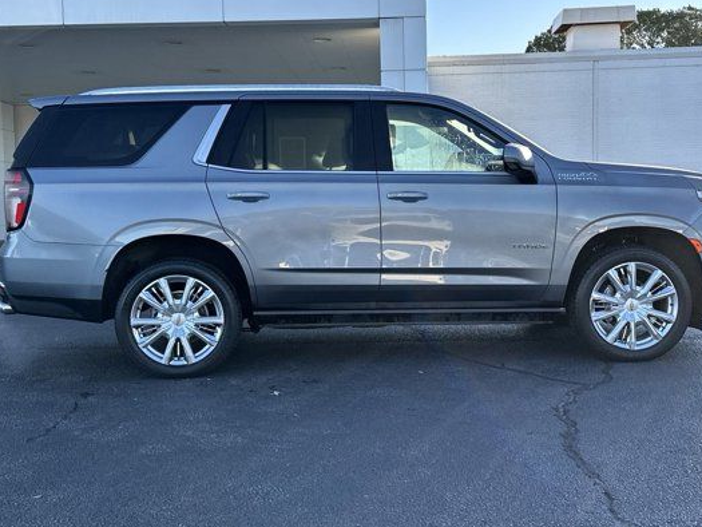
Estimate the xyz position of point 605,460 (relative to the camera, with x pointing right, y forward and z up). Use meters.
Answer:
(1.34, 3.94, -1.04)

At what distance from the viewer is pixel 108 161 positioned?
564 cm

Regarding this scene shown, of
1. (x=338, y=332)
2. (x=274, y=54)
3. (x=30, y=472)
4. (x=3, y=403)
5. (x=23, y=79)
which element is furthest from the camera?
(x=23, y=79)

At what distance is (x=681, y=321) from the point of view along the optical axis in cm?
572

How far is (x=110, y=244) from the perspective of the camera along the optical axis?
552 centimetres

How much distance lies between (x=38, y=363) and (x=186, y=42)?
883 centimetres

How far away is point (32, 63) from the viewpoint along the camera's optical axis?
15789mm

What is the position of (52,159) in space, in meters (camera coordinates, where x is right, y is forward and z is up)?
(-2.19, 5.62, 0.76)

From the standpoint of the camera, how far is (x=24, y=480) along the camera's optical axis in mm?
3916

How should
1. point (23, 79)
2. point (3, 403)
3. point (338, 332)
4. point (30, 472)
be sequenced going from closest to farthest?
point (30, 472) < point (3, 403) < point (338, 332) < point (23, 79)

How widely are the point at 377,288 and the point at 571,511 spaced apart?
2.58 m

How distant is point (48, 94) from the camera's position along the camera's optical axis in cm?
2073

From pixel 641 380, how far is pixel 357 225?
2334 millimetres

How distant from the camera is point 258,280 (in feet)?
18.5

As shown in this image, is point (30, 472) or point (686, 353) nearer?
point (30, 472)

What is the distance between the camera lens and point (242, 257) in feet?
18.4

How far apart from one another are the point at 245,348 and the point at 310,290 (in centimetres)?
138

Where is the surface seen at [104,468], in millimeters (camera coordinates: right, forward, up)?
(-1299, 4049, -1085)

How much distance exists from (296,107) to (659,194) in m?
2.84

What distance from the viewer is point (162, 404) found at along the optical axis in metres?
5.14

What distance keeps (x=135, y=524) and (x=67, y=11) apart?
10.5 m

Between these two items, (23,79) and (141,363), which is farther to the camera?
(23,79)
